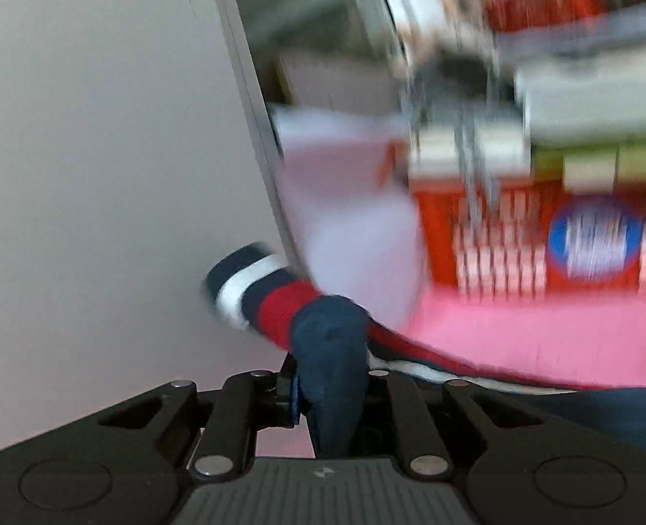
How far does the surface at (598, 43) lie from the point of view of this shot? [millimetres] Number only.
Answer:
206
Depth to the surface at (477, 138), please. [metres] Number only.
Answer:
0.307
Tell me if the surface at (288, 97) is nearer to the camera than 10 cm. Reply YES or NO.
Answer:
NO
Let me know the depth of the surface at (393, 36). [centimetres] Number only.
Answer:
46.5
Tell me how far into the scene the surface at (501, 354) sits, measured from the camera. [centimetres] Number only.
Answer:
26.2
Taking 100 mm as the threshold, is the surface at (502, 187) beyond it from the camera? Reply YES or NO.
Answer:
YES
